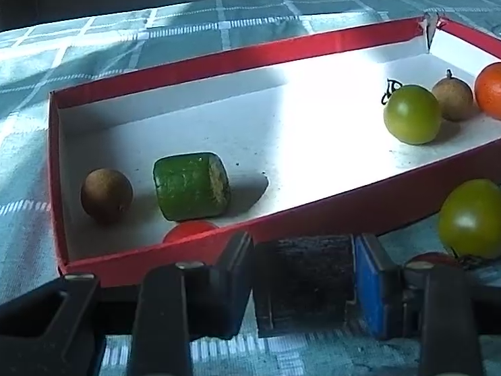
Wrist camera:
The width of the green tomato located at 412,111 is 34 mm.
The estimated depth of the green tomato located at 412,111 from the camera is 287 mm.
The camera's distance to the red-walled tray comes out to 337 mm.
